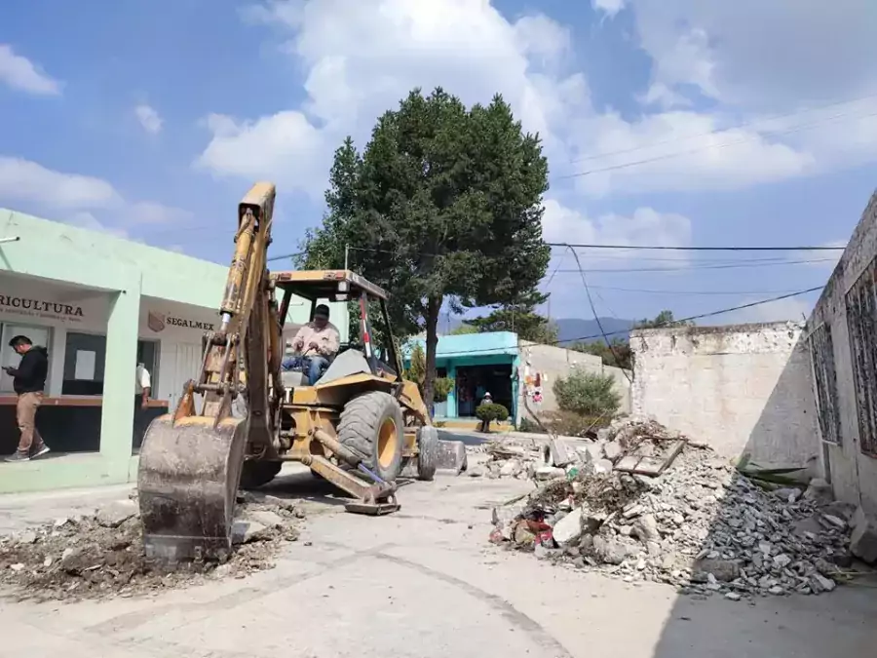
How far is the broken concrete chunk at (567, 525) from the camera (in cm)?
576.2
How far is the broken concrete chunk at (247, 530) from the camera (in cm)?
574.2
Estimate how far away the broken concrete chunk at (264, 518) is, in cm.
650.2
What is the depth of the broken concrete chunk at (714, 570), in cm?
496.1
